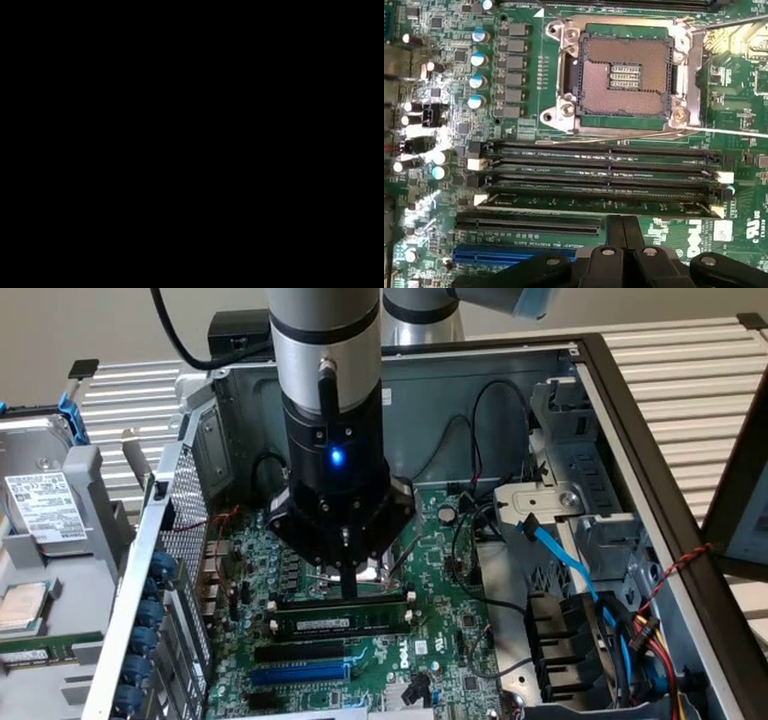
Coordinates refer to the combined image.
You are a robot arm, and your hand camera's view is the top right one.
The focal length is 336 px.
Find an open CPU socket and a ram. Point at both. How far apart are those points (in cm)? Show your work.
Open CPU socket: pixel (624, 76), depth ~ 21.3 cm
Ram: pixel (582, 201), depth ~ 20.7 cm
Difference in the image plane ~ 8.2 cm
Depth difference = 21.3 - 20.7 = 0.6 cm
Straight-line distance = sqrt(difference in the image plane**2 + depth difference**2) = sqrt(8.2**2 + 0.6**2) = 8.2 cm
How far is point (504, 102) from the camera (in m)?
0.213
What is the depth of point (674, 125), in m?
0.209
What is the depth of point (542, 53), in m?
0.214
